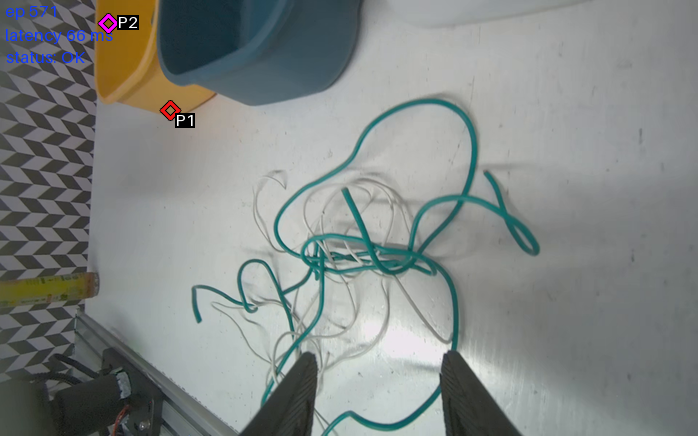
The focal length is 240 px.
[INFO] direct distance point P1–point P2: 5 inches.
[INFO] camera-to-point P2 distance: 12 inches.
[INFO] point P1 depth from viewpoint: 11 inches.
